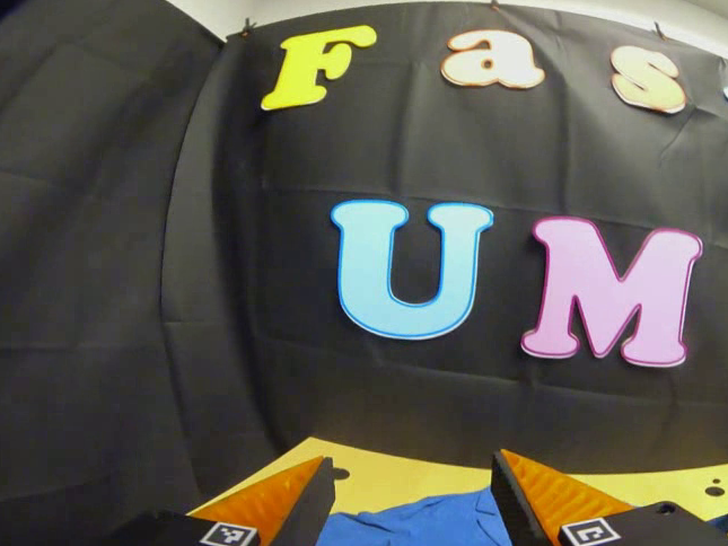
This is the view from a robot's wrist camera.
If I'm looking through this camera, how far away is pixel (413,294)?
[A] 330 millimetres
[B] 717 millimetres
B
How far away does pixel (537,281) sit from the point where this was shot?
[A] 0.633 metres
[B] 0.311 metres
A
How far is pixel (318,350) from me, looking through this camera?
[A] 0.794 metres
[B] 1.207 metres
A
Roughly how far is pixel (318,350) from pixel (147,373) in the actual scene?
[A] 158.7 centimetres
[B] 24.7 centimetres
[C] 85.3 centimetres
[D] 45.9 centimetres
D
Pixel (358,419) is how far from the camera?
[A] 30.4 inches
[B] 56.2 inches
A
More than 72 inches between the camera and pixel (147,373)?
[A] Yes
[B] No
B
